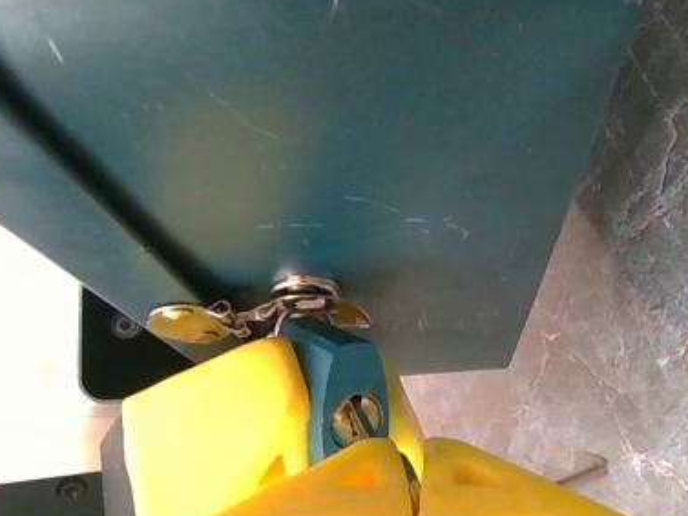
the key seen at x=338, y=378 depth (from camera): 11.0 centimeters
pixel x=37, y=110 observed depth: 6.9 centimeters
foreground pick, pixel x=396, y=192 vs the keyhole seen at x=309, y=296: pixel x=396, y=192
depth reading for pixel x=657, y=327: 17.1 centimeters
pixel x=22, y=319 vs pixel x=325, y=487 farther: pixel x=22, y=319
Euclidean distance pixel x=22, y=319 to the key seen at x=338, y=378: 67.2 centimeters
